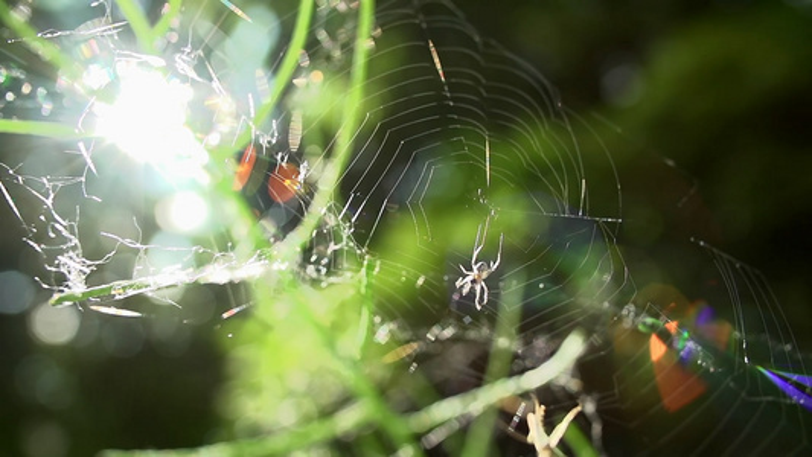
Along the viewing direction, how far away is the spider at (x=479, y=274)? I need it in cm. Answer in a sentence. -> Relative to the camera, the spider at (x=479, y=274) sits at a depth of 25.7 cm.
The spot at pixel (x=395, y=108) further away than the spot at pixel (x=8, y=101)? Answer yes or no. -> yes
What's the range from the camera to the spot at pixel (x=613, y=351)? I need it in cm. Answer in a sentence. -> The z-distance from the camera to the spot at pixel (x=613, y=351) is 29.4 cm.
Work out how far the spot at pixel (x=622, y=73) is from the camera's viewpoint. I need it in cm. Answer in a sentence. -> Along the camera's viewing axis, the spot at pixel (x=622, y=73) is 32.0 cm out.
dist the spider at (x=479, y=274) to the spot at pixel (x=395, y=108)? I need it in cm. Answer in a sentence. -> The estimated distance from the spot at pixel (x=395, y=108) to the spider at (x=479, y=274) is 8.6 cm.
